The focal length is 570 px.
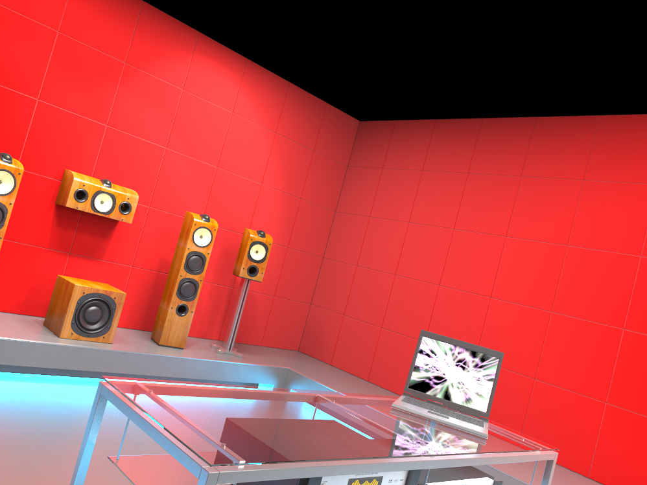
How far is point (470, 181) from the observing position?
16.1ft

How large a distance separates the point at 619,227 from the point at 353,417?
9.85 feet

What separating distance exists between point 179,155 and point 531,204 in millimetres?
2859

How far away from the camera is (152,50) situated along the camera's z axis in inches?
177

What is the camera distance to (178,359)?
4.12 metres

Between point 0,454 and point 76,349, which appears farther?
point 76,349

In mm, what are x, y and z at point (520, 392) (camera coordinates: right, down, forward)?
(1440, 1097, 4184)

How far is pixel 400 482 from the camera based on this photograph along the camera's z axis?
5.16 feet

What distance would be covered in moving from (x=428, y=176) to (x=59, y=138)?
121 inches

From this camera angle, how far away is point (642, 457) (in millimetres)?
3547

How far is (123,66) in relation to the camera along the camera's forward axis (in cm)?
436

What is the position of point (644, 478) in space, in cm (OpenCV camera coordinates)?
(197, 145, 352)

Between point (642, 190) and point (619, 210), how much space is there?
0.64ft

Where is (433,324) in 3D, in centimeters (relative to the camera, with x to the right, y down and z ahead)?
(93, 70, 485)

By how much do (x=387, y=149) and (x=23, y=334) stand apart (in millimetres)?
3604

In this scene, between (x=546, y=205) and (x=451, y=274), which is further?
(x=451, y=274)

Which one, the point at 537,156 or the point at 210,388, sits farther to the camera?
the point at 537,156

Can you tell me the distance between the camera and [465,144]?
5040 mm

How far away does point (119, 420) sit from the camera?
127 inches

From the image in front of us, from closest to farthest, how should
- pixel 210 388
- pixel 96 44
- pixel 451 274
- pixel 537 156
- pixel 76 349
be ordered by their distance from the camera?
pixel 210 388 < pixel 76 349 < pixel 96 44 < pixel 537 156 < pixel 451 274

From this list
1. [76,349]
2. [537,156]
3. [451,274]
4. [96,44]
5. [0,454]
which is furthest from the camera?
[451,274]

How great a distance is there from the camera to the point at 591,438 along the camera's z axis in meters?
3.78

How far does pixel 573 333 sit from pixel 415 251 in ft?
5.15
